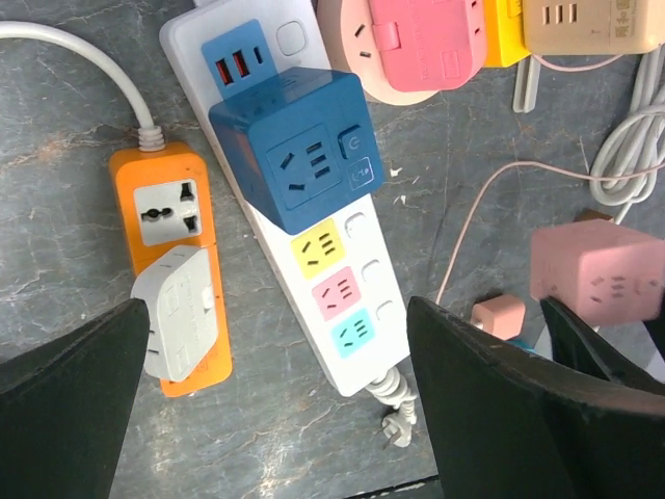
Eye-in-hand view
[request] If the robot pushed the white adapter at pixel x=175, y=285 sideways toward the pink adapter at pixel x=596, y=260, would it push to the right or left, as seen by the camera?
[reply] right
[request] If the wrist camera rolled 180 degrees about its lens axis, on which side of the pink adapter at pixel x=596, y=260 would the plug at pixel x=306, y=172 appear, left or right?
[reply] right
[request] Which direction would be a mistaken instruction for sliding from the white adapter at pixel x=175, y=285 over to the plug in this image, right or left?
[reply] left
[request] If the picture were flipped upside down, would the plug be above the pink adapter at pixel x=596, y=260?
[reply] no
